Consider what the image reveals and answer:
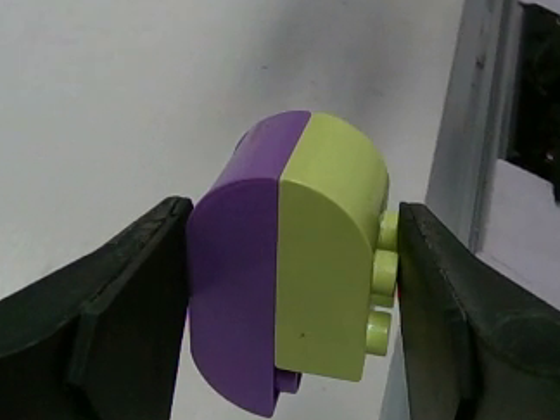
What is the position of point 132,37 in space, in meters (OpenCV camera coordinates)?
(-0.107, -0.126, 0.489)

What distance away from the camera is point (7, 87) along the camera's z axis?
44.2cm

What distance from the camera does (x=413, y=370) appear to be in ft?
0.39

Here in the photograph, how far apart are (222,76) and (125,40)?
7.4 centimetres

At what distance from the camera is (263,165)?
5.11 inches

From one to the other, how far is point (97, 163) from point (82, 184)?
0.058ft

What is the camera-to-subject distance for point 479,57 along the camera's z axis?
1.922ft

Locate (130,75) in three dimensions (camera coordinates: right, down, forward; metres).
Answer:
(-0.104, -0.094, 0.473)

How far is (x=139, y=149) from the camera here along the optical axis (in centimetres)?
44.7

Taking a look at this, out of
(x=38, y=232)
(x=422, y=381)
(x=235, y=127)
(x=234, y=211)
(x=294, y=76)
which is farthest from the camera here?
(x=294, y=76)

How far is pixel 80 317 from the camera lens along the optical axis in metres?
0.09

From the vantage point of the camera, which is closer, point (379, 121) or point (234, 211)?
point (234, 211)

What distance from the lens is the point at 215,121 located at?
0.47 meters

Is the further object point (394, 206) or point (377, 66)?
point (377, 66)

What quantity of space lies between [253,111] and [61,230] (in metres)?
0.16

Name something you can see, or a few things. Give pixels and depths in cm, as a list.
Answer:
- joined purple-and-lime brick (292, 263): 13.4 cm

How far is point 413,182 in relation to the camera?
19.52 inches
